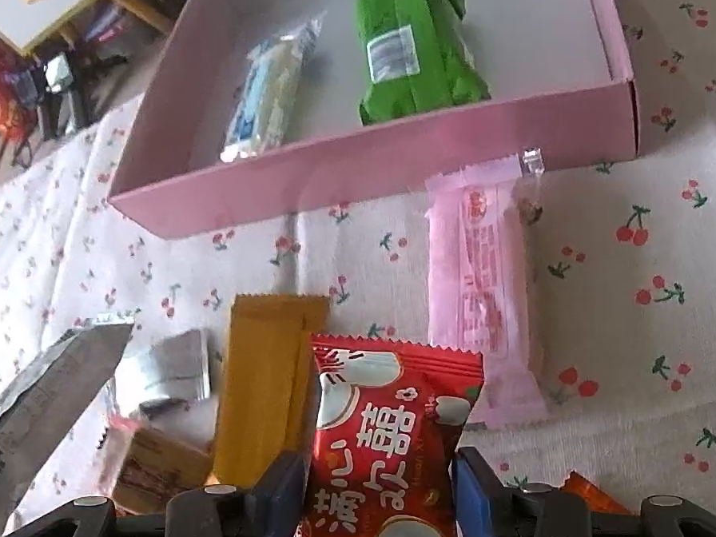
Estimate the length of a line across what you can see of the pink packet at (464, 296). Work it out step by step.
Actual size ≈ 3.5 cm
Endpoints: (427, 301), (528, 290)
Apparent size = √((528 − 427)² + (301 − 290)²) = 102 px
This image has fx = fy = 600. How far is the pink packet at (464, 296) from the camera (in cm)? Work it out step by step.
Distance from the camera = focal length × actual size ÷ apparent size = 600 × 3.5 ÷ 102 = 20.6 cm
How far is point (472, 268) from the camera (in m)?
0.200
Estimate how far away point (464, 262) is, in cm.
20.2
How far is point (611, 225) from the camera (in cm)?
21.1
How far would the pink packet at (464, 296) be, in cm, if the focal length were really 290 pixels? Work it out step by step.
Distance from the camera = focal length × actual size ÷ apparent size = 290 × 3.5 ÷ 102 = 10.0 cm
